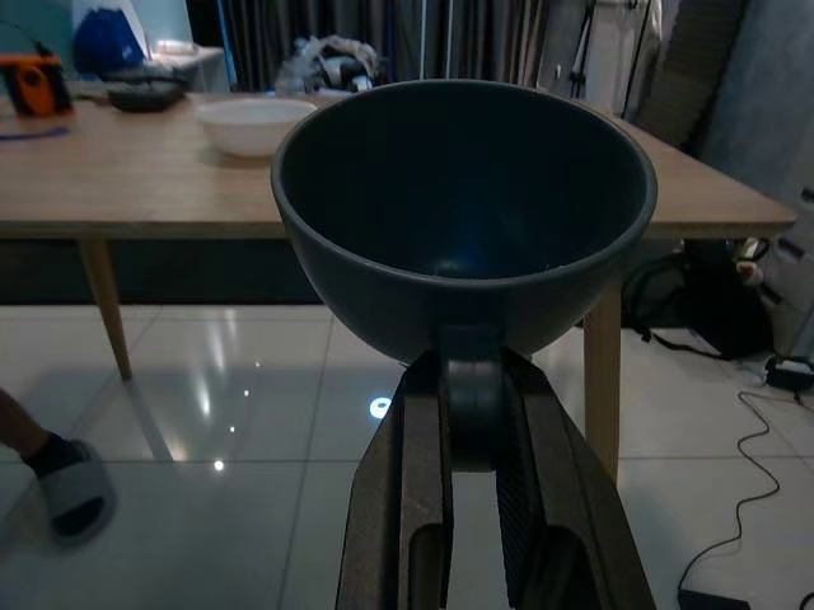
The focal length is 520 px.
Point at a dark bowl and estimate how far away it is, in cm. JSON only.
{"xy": [441, 202], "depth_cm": 17.0}
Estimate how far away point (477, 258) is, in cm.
17.6
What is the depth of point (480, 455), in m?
0.09
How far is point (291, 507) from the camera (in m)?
1.06
